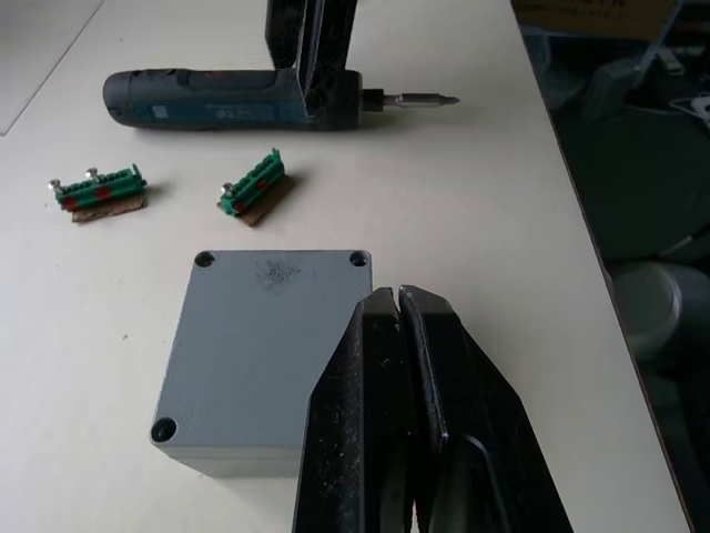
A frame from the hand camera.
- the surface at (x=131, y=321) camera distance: 0.226m
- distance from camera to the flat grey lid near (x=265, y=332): 0.160m
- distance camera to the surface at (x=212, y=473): 0.175m
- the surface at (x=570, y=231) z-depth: 0.252m
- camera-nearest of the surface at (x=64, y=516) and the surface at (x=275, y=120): the surface at (x=64, y=516)
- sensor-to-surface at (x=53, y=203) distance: 0.272m
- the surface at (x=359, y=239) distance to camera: 0.255m
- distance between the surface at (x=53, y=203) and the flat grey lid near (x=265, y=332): 0.204m
